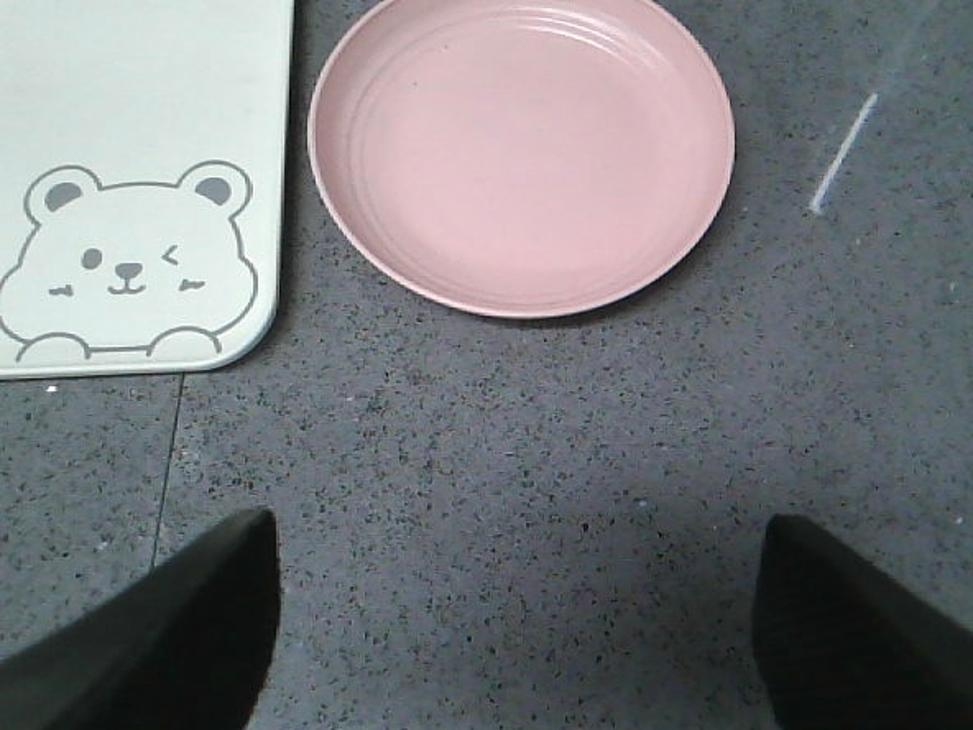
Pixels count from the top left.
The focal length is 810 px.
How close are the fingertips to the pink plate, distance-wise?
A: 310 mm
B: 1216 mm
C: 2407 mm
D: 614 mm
A
